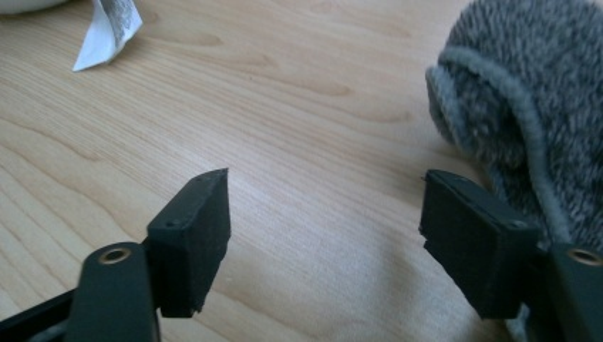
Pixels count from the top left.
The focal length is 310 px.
Say the depth of the grey fuzzy slipper at (526, 113).
1. 90 millimeters
2. 131 millimeters
3. 191 millimeters
1. 90 millimeters
Given point (229, 34) and point (353, 322), return the one closer to the camera.
1. point (353, 322)
2. point (229, 34)
1. point (353, 322)
What distance is point (61, 148) from the camera at?
1. 988 millimeters
2. 149 millimeters
3. 527 millimeters
4. 281 millimeters
2. 149 millimeters
how far is the grey fuzzy slipper at (526, 113) from point (255, 80) in real life
1. 238 millimeters
2. 124 millimeters
3. 64 millimeters
4. 33 millimeters
2. 124 millimeters
